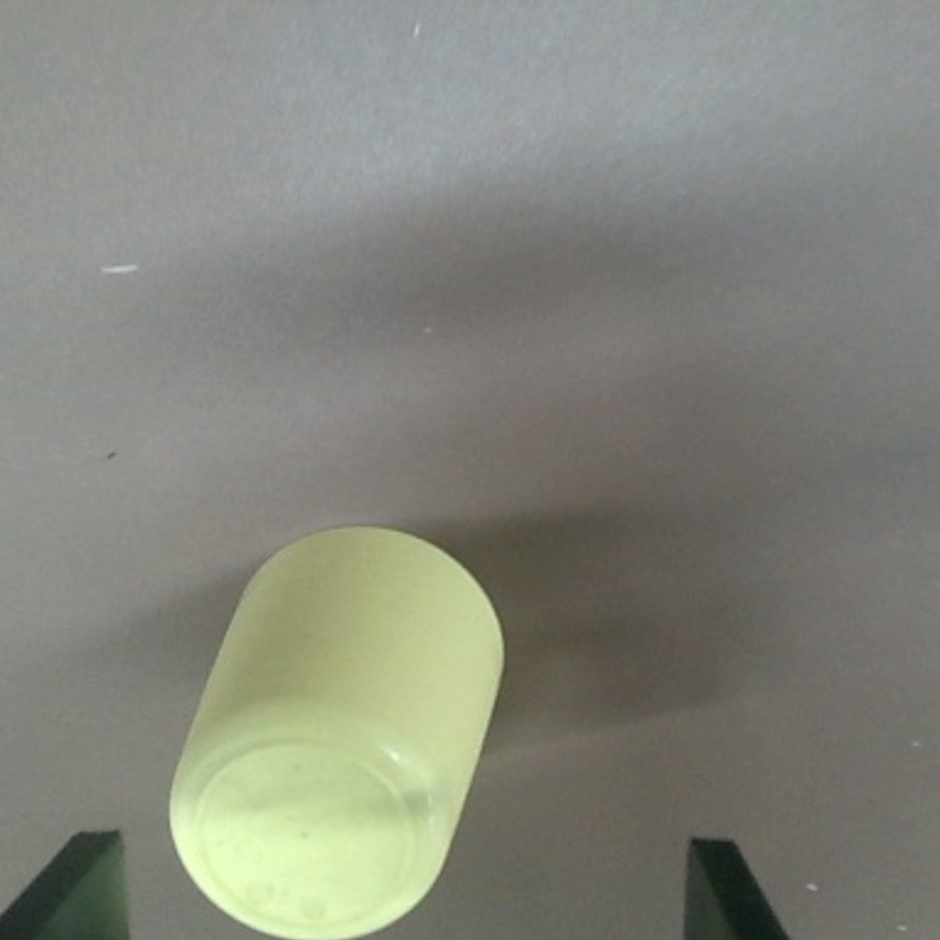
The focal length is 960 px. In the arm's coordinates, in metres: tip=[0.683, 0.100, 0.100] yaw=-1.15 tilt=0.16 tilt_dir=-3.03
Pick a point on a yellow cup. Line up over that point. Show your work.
Yellow cup: pixel (345, 744)
Going straight down, the gripper lands at: (426, 793)
Offset right in the image: about -0.015 m
Offset up in the image: about 0.012 m
Image right, in the arm's axes = (cos(yaw), sin(yaw)) = (cos(-1.15), sin(-1.15)) = (0.408, -0.913)
Image up, in the arm's axes = (-sin(yaw), cos(yaw)) = (0.913, 0.408)
Move = offset right * image right + offset up * image up = -0.015 * (0.408, -0.913) + 0.012 * (0.913, 0.408) = (0.005, 0.019) m
Target = tip + move = (0.683, 0.100) + (0.005, 0.019) = (0.688, 0.119) m
Length of the move = sqrt(0.005^2 + 0.019^2) = 0.01965 m
Already lined up (within 0.02 m)? 0.01965 < 0.02, so yes
